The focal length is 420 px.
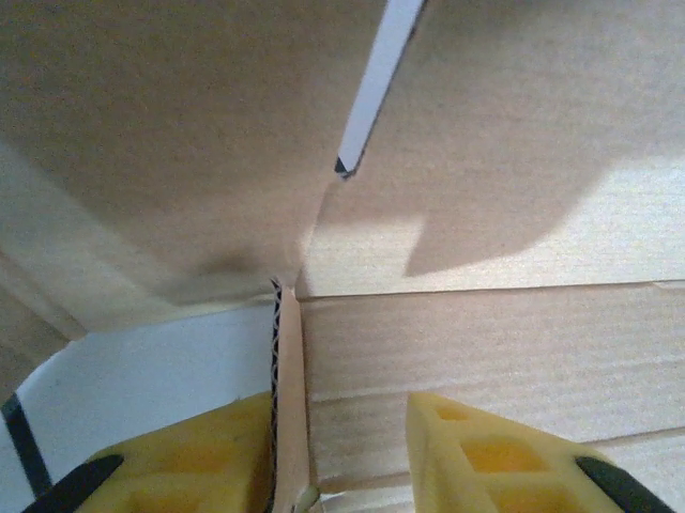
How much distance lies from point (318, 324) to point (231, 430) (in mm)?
47

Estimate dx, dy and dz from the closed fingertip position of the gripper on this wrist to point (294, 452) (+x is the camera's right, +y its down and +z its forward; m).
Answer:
(-0.012, 0.010, 0.001)

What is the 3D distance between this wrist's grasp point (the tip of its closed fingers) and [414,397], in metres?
0.02

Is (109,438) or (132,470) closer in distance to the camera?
(132,470)

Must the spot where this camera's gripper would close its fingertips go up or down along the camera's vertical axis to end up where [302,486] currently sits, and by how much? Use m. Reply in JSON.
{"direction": "down", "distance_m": 0.021}

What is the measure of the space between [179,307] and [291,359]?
3.1cm

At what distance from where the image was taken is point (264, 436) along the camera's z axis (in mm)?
73

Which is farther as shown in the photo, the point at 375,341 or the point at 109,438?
the point at 375,341

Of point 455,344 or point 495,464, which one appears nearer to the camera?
point 495,464

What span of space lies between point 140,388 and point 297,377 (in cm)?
3.8

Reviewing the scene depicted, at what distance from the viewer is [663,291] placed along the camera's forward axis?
150 millimetres

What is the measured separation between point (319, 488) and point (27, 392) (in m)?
0.07

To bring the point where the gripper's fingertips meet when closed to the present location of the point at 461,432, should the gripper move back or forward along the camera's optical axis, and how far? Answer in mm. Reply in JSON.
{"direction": "back", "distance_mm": 22}

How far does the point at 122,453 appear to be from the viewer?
2.58 inches

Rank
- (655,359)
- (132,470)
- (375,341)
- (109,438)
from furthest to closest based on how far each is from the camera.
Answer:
1. (655,359)
2. (375,341)
3. (109,438)
4. (132,470)

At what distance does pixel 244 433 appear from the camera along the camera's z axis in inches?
2.82

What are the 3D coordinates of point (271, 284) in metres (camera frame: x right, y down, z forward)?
(-0.017, 0.007, 0.106)

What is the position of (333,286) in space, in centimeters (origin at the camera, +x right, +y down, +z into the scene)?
(-0.2, 0.8, 11.3)

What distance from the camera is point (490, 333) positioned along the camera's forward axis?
0.13 m

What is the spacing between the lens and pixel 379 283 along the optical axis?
11.6cm

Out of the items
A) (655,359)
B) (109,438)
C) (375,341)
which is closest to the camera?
(109,438)

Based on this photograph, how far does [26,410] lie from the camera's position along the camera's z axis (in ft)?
0.32

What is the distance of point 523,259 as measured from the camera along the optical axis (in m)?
0.12

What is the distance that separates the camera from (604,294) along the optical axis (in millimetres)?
143

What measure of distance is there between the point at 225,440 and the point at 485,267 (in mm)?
81

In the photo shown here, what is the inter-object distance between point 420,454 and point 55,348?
87mm

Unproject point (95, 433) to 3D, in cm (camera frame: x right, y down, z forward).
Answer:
(-5.7, 4.1, 9.8)
